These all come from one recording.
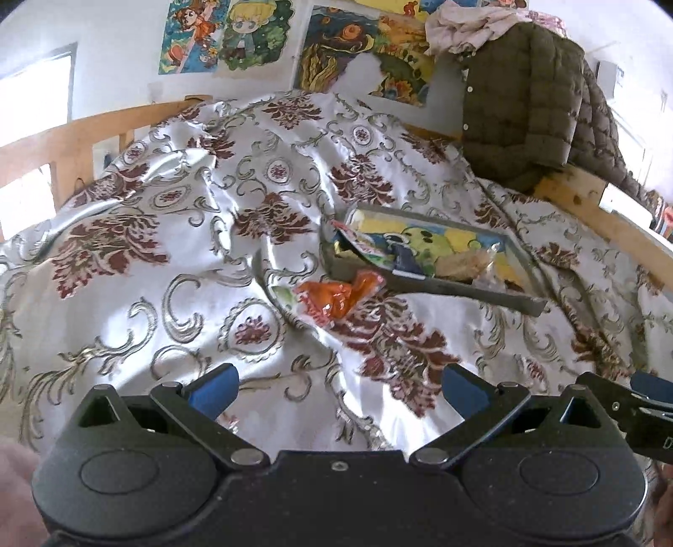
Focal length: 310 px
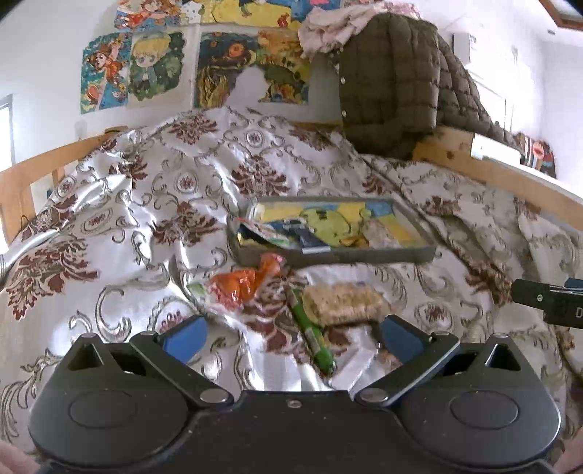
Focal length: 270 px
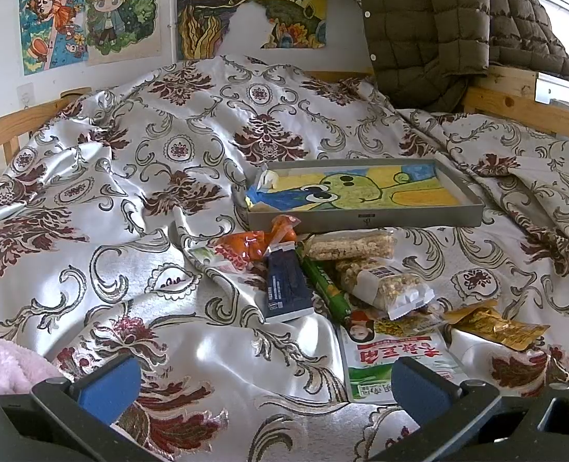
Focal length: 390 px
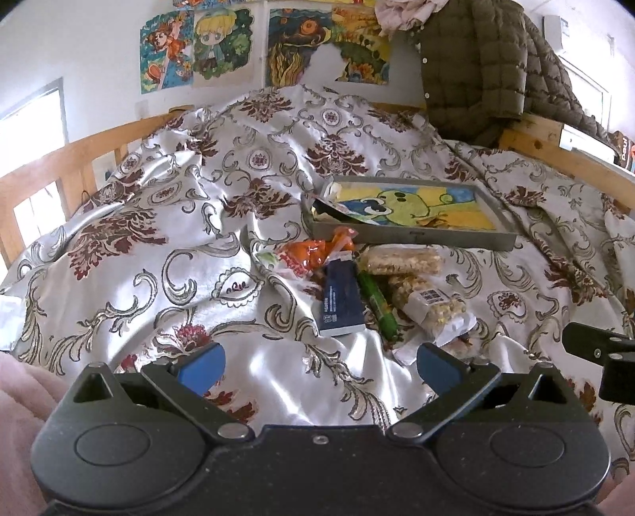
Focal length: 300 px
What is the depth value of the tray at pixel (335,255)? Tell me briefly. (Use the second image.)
Roughly 43.5 cm.
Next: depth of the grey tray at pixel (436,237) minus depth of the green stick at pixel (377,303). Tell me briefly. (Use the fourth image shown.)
By about 10.3 cm.
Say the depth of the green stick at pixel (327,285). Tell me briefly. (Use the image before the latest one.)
Its depth is about 40.6 cm.
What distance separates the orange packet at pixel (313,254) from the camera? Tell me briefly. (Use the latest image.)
It's roughly 38.7 cm from the lens.
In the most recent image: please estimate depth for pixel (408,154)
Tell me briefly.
The depth is 74.4 cm.
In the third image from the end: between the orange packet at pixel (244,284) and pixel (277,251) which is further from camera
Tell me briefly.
It would be pixel (277,251).
